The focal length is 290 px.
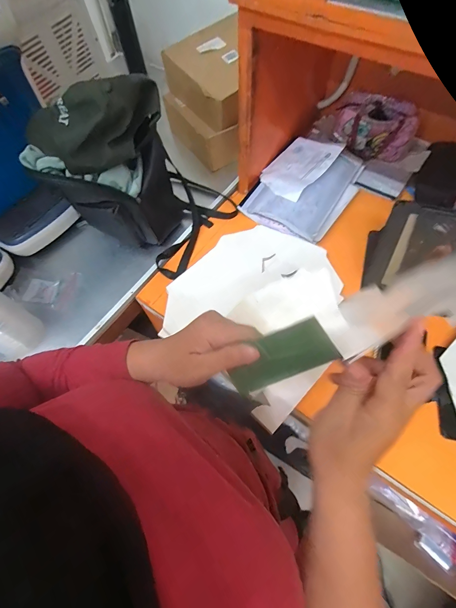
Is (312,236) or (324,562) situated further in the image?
(312,236)

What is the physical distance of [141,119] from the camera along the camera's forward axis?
50.0 centimetres

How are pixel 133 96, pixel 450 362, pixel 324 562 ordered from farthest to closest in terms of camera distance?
pixel 450 362 > pixel 133 96 > pixel 324 562

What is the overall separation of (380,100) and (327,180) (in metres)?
0.282

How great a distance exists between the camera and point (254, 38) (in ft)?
1.524

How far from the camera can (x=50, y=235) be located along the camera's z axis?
2.195 ft

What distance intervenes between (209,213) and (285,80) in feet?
1.203

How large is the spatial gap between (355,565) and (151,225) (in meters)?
0.631

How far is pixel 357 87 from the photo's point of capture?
765 mm

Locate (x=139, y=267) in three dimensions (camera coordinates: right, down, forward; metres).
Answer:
(-0.203, -0.084, 0.670)

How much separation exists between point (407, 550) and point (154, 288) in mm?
958

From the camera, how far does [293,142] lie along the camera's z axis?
2.561 feet

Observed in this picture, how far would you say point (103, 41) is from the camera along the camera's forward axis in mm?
1006

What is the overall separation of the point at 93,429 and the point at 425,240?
2.048 feet

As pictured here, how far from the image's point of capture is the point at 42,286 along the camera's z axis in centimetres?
66.1

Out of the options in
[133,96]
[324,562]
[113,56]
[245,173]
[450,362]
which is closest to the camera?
[324,562]

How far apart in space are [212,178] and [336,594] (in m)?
0.820

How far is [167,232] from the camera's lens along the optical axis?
691 millimetres

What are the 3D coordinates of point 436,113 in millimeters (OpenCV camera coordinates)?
(509, -463, 714)

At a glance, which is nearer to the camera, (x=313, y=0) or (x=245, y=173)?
(x=313, y=0)

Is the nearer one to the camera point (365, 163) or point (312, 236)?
point (312, 236)

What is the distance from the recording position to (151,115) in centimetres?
51.5

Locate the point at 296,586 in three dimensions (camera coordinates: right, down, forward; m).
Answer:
(0.049, 0.205, 0.213)
